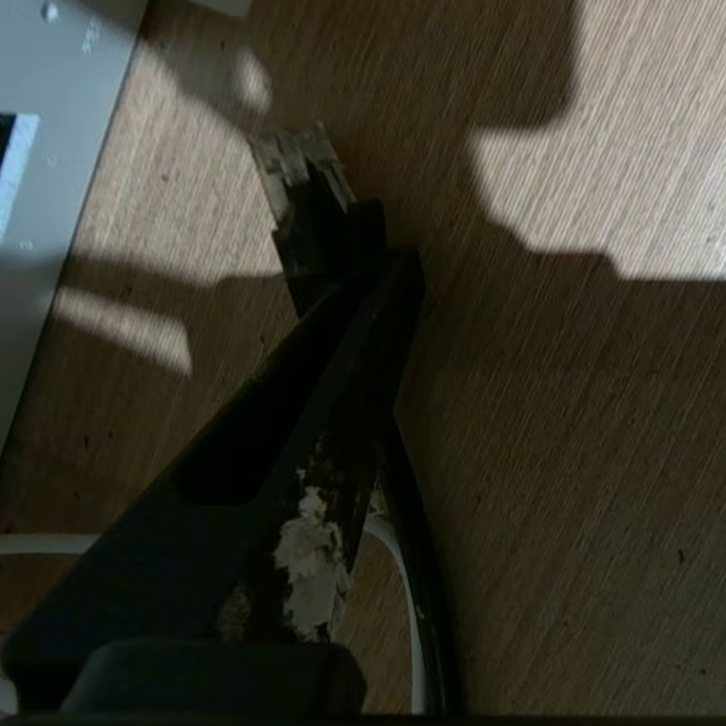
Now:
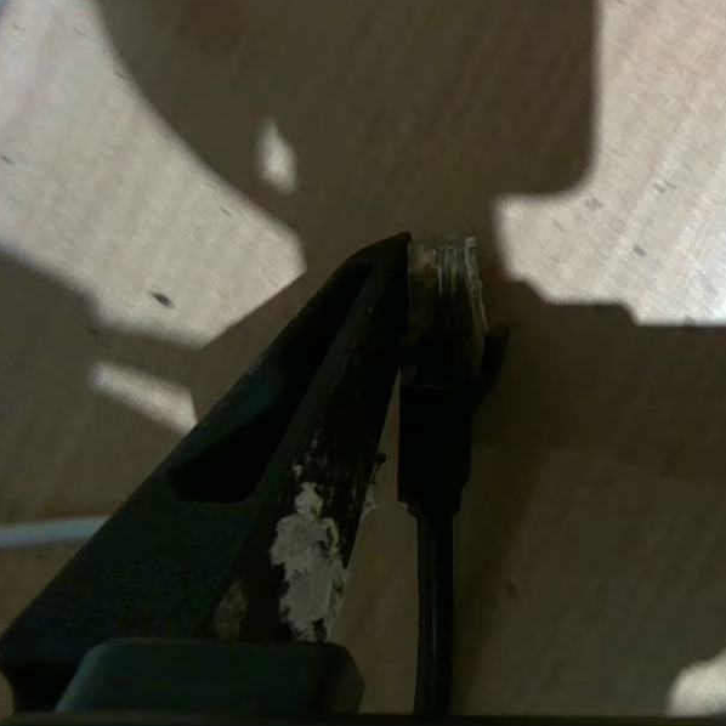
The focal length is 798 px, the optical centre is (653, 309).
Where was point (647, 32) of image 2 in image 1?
out of view
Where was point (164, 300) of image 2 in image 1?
hidden
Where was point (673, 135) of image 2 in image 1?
out of view
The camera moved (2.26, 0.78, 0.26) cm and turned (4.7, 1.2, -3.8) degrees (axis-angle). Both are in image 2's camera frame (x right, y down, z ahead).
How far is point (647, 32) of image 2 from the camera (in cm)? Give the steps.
In image 1: out of view, so can't triangulate
Depth by eye ≈ 12.4 cm
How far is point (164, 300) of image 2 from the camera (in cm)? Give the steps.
In image 1: hidden, so can't triangulate
Depth by eye ≈ 13.1 cm
